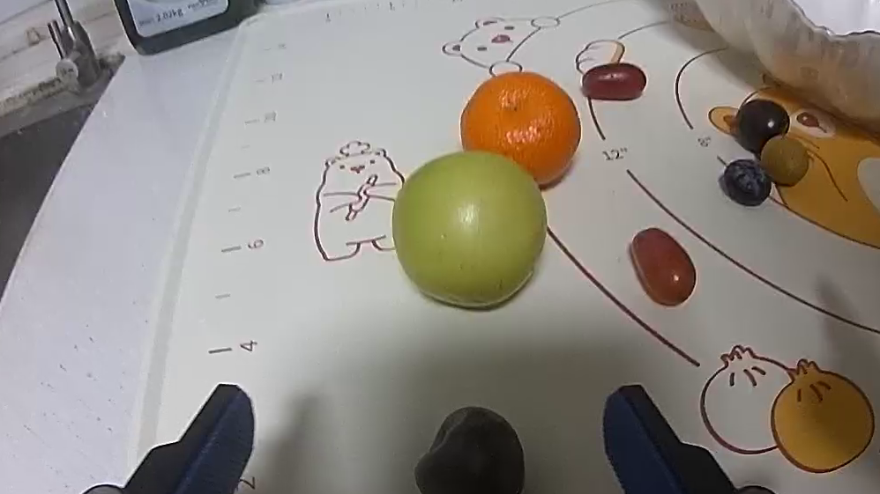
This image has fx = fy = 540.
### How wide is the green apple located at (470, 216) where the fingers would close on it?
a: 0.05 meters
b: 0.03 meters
a

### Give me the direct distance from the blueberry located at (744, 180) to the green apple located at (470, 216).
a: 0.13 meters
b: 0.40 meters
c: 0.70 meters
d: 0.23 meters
a

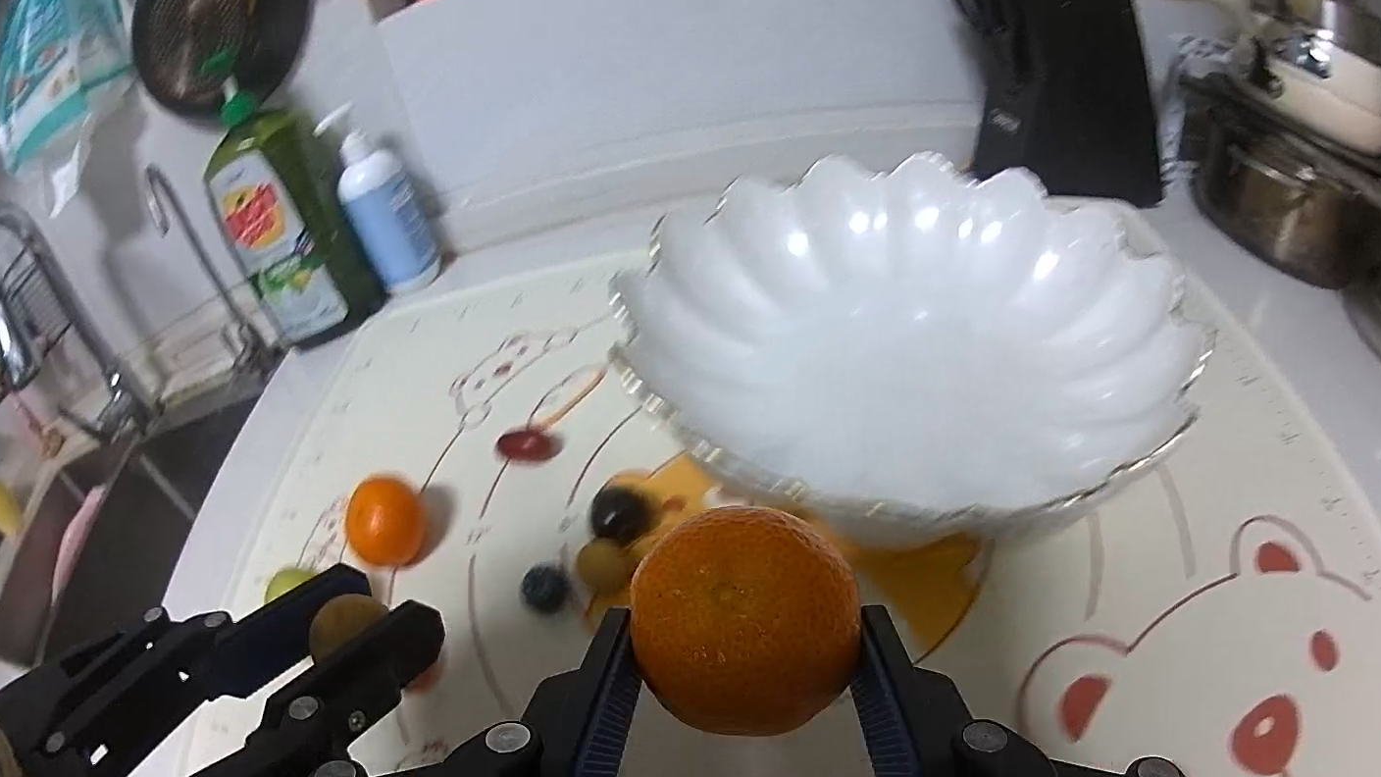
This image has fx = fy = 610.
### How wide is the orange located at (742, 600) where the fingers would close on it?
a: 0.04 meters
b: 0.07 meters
a

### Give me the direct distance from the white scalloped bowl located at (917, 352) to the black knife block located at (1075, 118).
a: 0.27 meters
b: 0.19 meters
a

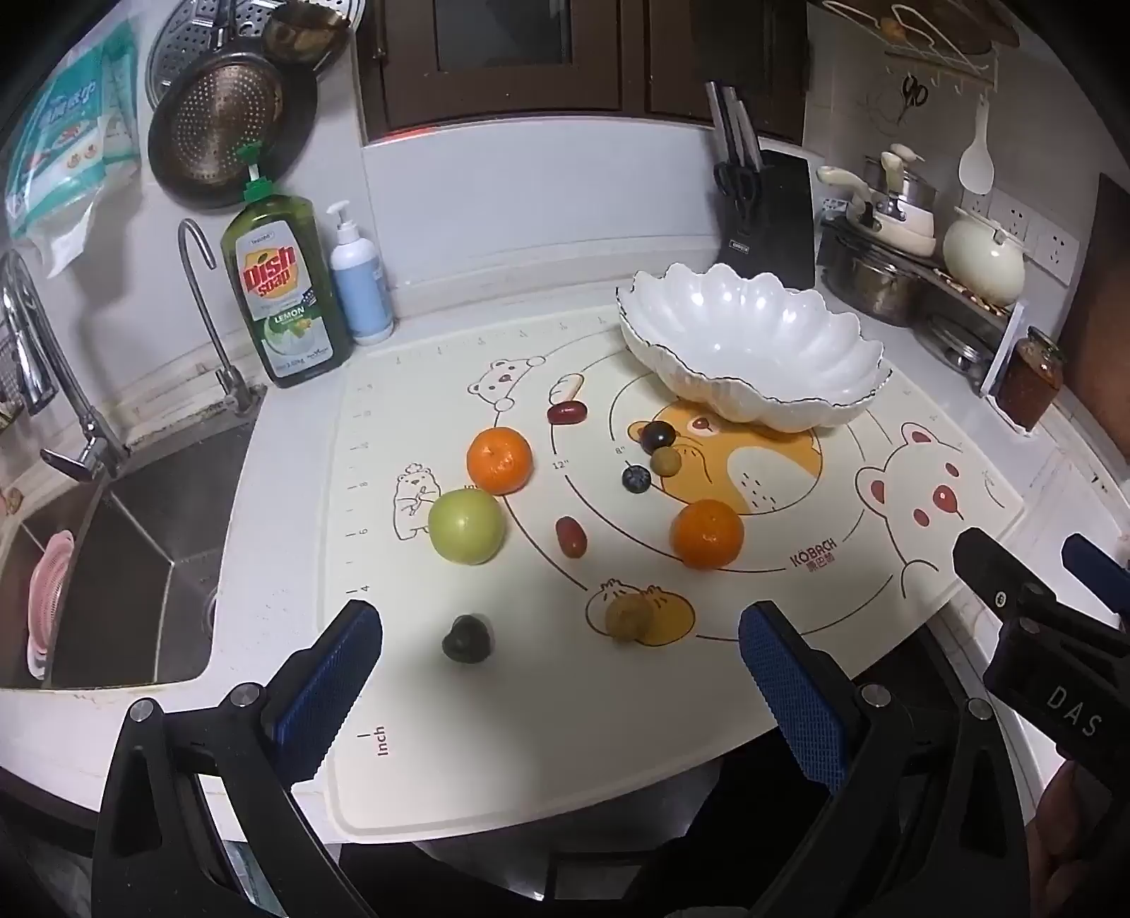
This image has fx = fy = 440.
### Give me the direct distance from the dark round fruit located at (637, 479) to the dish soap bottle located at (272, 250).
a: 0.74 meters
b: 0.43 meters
b

